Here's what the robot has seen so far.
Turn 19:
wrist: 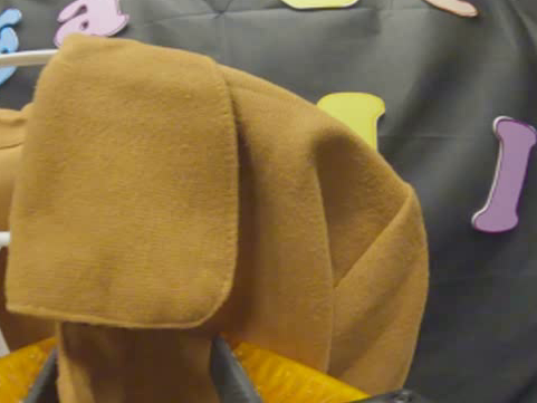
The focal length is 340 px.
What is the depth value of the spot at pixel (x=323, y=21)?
52.4cm

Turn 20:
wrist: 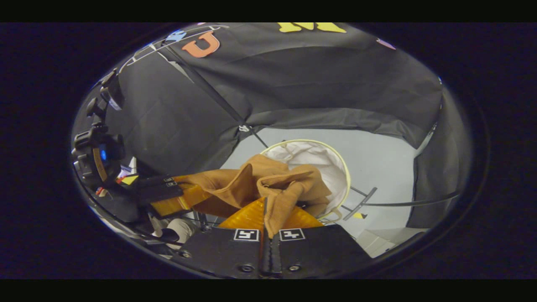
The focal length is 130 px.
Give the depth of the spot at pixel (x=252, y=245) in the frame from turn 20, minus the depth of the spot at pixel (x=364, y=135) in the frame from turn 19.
-48.2cm

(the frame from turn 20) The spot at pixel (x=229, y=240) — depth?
6.2cm

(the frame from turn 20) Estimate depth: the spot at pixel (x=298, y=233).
7.1cm

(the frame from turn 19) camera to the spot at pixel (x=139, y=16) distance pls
58.1cm

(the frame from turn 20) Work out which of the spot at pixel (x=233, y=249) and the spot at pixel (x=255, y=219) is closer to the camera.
the spot at pixel (x=233, y=249)

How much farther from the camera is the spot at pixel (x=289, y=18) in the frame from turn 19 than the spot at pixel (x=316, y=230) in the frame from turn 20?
46.2cm

